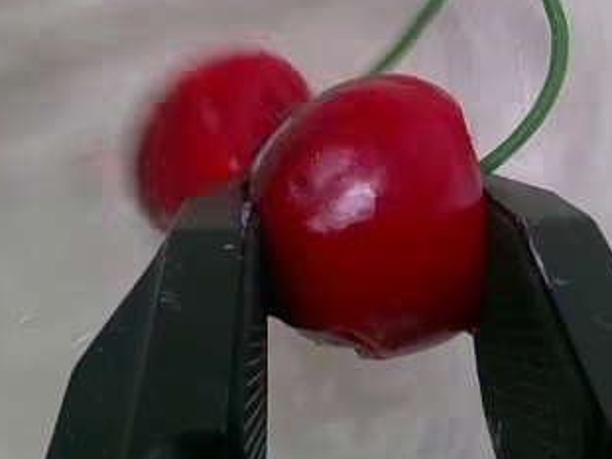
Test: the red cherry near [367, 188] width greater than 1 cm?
Yes.
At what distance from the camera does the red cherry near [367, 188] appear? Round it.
I'd estimate 0.08 m.
